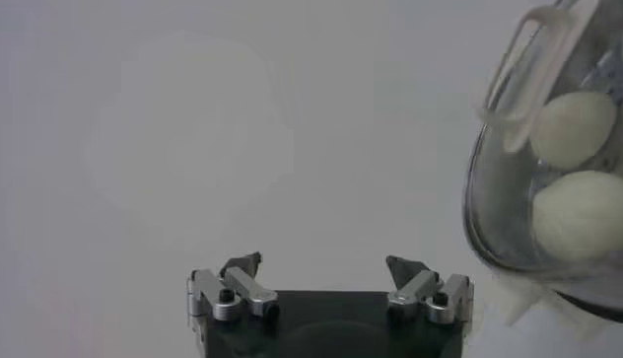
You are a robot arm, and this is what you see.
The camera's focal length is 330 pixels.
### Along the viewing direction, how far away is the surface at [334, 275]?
62.5 cm

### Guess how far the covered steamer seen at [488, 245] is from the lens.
26.9 cm

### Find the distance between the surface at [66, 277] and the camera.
68.6 cm

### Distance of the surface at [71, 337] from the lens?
70.7 cm

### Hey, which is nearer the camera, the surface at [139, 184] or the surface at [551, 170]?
the surface at [551, 170]

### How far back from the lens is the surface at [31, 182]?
65.0 cm

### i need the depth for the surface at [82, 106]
61.4 cm

